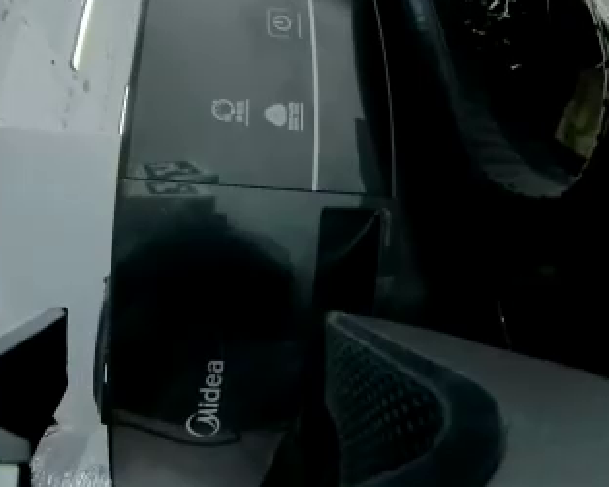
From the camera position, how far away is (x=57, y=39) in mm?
2023

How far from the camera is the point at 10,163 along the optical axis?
1.001 meters

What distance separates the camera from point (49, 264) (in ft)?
3.728

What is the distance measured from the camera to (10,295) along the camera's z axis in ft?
3.387

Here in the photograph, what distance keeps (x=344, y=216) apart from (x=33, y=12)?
3.482m

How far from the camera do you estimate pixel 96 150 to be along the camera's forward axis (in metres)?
1.227

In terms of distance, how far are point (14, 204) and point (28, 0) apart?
2178mm

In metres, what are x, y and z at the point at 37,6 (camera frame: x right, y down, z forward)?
(-2.431, -2.304, 1.438)

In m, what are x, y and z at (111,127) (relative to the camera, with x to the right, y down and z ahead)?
(-3.603, -2.192, 4.465)

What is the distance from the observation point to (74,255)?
1.198m

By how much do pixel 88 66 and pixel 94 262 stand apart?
3729 millimetres

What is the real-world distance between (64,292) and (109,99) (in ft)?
15.355

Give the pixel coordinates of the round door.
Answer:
(499, 59)

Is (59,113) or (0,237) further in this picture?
(59,113)

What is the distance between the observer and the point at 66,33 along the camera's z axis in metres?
2.202

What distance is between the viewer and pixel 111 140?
126.3cm
